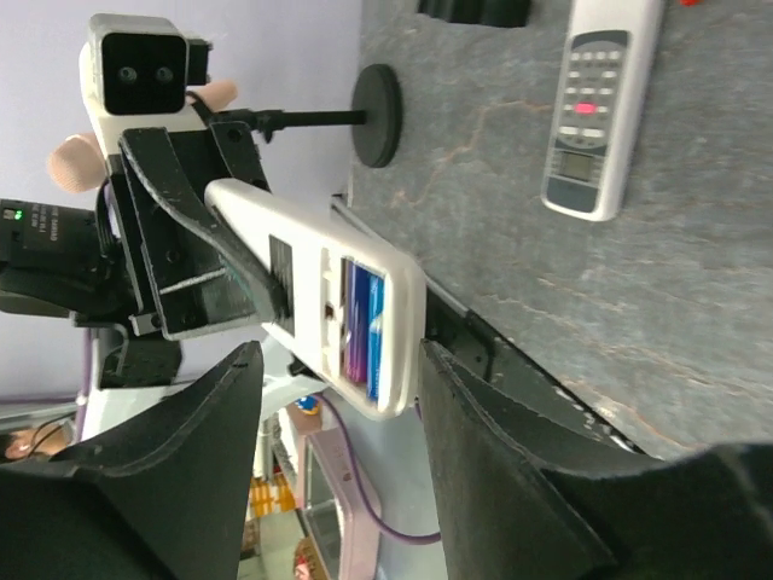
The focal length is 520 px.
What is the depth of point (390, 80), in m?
0.555
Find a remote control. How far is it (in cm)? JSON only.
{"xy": [615, 27], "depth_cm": 28.7}
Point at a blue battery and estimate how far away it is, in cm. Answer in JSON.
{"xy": [377, 284], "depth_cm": 14.7}
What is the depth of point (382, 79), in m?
0.559
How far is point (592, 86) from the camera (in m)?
0.304
